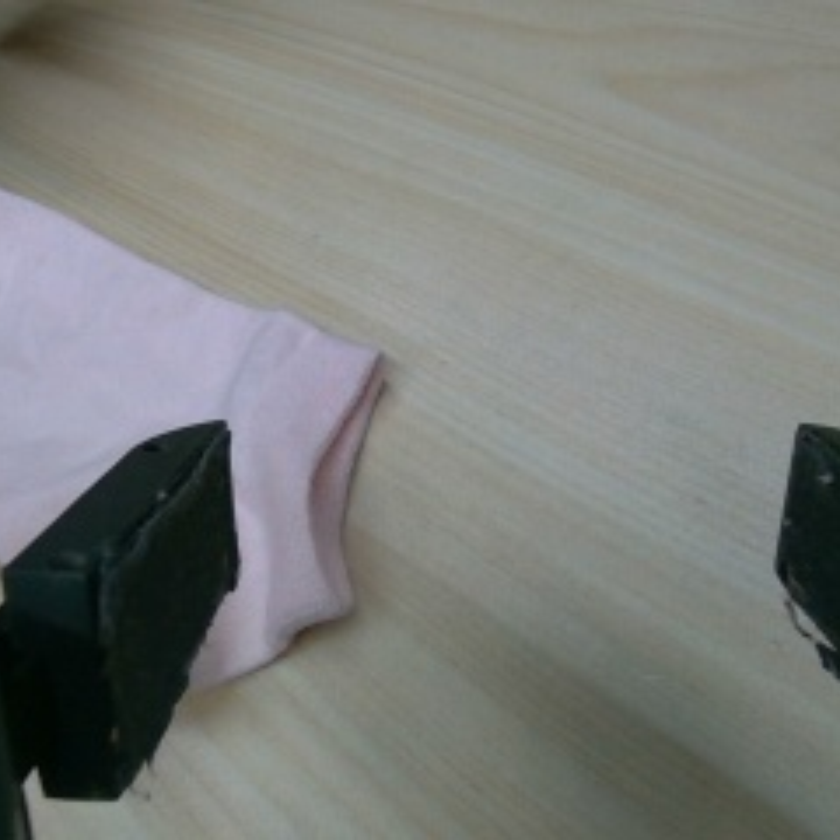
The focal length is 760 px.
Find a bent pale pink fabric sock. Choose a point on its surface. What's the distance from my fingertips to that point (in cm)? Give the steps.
Where the fingertips would meet: at (499, 463), depth ~ 11.2 cm
Bent pale pink fabric sock: at (5, 351), depth ~ 20.0 cm
Ahead = object depth - fingertip depth = 20.0 - 11.2 = 8.8 cm
Right of the fingertips ~ -12.4 cm
Down from the fingertips ~ -2.4 cm
Total distance = sqrt(ahead**2 + right**2 + down**2) = sqrt(8.8**2 + (-12.4)**2 + (-2.4)**2) = 15.4 cm
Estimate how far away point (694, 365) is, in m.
0.160
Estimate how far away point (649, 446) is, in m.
0.154
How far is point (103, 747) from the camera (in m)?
0.066
